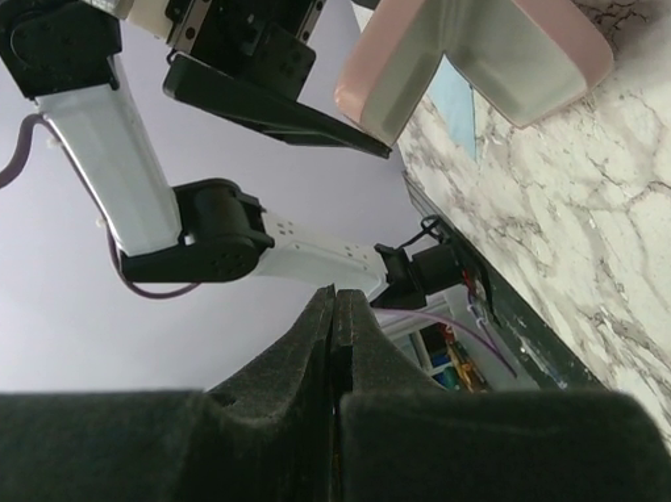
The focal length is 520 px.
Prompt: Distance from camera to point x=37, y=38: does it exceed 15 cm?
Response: Yes.

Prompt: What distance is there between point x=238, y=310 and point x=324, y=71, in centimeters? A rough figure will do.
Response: I get 49 cm.

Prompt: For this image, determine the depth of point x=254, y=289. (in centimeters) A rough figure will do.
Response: The depth is 102 cm.

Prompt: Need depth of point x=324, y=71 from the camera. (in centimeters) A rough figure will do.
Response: Its depth is about 87 cm.

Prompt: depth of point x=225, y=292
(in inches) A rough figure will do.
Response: Maybe 40 in.

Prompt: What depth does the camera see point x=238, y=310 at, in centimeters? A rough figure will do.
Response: Looks like 104 cm.

